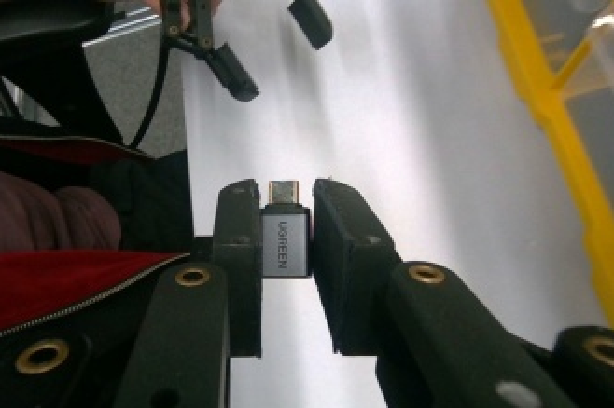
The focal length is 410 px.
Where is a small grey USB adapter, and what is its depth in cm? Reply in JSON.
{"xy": [282, 215], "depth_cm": 9.6}
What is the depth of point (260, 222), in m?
0.095
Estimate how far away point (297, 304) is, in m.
0.308
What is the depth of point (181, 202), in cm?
39.8
